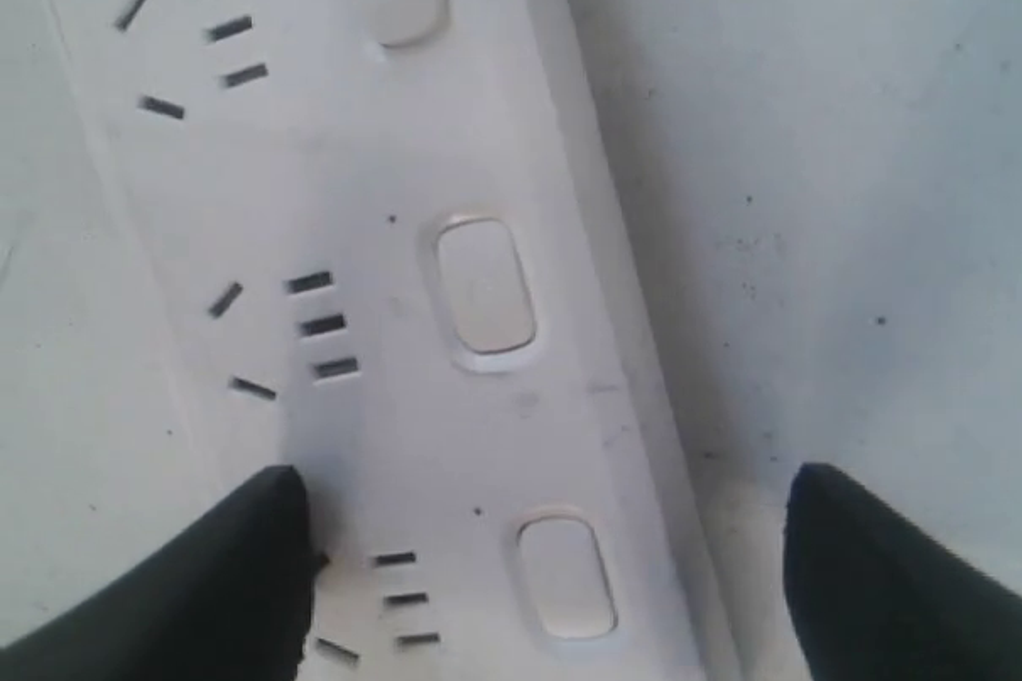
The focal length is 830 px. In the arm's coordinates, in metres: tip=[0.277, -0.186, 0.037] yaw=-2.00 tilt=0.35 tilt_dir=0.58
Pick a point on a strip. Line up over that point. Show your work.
Strip: at (391, 426)
Where the gripper would land: (549, 525)
Error right in the picture: about -0.021 m
Error up in the picture: about 0.015 m
Picture right, in the arm's axes = (cos(yaw), sin(yaw)) = (cos(-2.00), sin(-2.00)) = (-0.416, -0.909)
Picture up, in the arm's axes = (-sin(yaw), cos(yaw)) = (0.909, -0.416)
Move = error right * picture right + error up * picture up = -0.021 * (-0.416, -0.909) + 0.015 * (0.909, -0.416) = (0.022, 0.013) m
Target = tip + move = (0.277, -0.186) + (0.022, 0.013) = (0.299, -0.173) m
Distance to move = sqrt(0.022^2 + 0.013^2) = 0.026 m
Lined up to begin with (within 0.02 m)? 0.026 >= 0.02, so no
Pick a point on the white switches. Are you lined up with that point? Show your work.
White switches: at (485, 286)
Where the gripper would land: (549, 525)
Error right in the picture: about -0.007 m
Error up in the picture: about 0.035 m
Picture right, in the arm's axes = (cos(yaw), sin(yaw)) = (cos(-2.00), sin(-2.00)) = (-0.416, -0.909)
Picture up, in the arm's axes = (-sin(yaw), cos(yaw)) = (0.909, -0.416)
Move = error right * picture right + error up * picture up = -0.007 * (-0.416, -0.909) + 0.035 * (0.909, -0.416) = (0.035, -0.008) m
Target = tip + move = (0.277, -0.186) + (0.035, -0.008) = (0.312, -0.194) m
Distance to move = sqrt(0.035^2 + (-0.008)^2) = 0.036 m
Lined up (within 0.02 m)? 0.036 >= 0.02, so no
